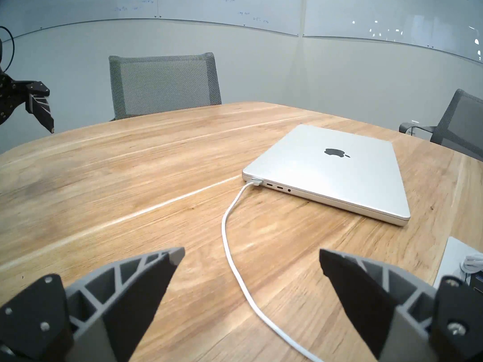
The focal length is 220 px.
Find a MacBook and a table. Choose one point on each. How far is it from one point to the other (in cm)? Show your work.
MacBook: at (332, 167), depth ≈ 33.2 cm
Table: at (123, 191), depth ≈ 28.3 cm
Offset in the image plane ≈ 30.2 cm
Depth offset = 33.2 - 28.3 = 4.9 cm
Total distance = sqrt(offset in the image plane^2 + depth offset^2) = sqrt(30.2^2 + 4.9^2) = 30.6 cm
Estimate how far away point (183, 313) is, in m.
0.15
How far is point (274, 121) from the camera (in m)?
0.62
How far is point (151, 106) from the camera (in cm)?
87.6
